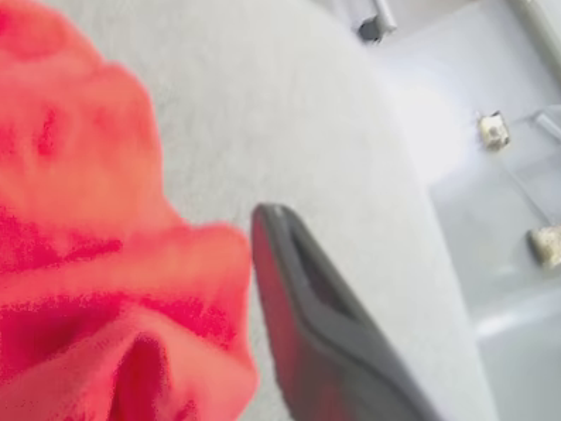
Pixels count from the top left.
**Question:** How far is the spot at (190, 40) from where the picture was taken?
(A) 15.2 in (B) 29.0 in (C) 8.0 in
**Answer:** (A) 15.2 in

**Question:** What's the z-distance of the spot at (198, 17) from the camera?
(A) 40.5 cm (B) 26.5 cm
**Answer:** (A) 40.5 cm

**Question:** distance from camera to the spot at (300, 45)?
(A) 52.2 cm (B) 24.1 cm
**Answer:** (A) 52.2 cm

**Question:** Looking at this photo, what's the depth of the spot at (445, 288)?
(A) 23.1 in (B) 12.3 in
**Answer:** (A) 23.1 in

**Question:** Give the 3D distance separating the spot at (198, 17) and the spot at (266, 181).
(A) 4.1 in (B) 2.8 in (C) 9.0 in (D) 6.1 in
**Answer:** (A) 4.1 in

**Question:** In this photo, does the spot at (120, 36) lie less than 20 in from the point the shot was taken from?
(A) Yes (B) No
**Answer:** (A) Yes

